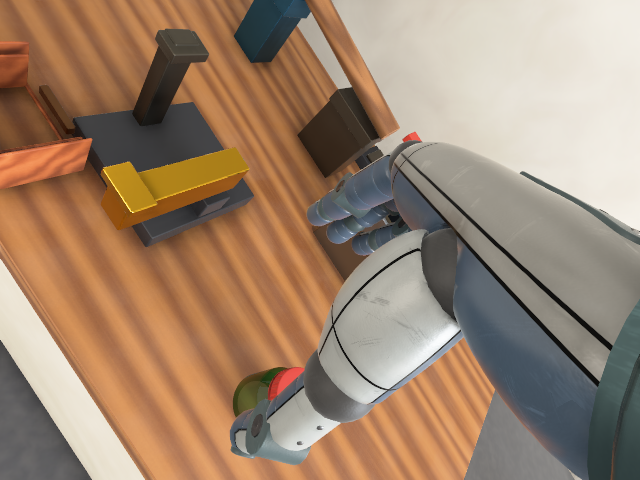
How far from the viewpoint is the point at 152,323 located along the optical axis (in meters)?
0.394

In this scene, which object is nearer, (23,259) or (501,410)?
(23,259)

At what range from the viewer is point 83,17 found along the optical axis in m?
0.493

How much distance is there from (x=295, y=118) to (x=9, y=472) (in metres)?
1.022

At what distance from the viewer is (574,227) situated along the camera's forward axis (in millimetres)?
65

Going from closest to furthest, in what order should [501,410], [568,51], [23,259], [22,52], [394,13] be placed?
[23,259], [22,52], [568,51], [394,13], [501,410]

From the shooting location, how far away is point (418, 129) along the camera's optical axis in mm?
2029

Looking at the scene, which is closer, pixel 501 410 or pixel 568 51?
pixel 568 51

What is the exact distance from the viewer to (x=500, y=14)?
1.620 meters

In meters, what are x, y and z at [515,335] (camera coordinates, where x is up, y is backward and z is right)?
(-0.016, -0.060, 0.032)

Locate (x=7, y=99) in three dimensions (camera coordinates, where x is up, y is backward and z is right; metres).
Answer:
(0.152, -0.394, -0.337)

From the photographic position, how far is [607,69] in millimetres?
1485

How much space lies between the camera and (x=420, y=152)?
111 mm

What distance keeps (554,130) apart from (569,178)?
23.6 centimetres

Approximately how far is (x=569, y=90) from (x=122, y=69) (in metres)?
1.780

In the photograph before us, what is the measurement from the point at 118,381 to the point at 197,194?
0.648ft

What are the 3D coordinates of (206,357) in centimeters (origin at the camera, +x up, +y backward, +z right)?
(-13.3, -41.4, -12.9)

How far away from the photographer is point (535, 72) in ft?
5.335

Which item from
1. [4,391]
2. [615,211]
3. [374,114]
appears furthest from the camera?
[615,211]

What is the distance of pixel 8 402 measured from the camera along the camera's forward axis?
0.880 m

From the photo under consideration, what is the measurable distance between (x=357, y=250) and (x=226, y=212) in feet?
1.079

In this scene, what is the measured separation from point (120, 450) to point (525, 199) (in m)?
0.651

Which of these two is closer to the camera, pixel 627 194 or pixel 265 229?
pixel 265 229
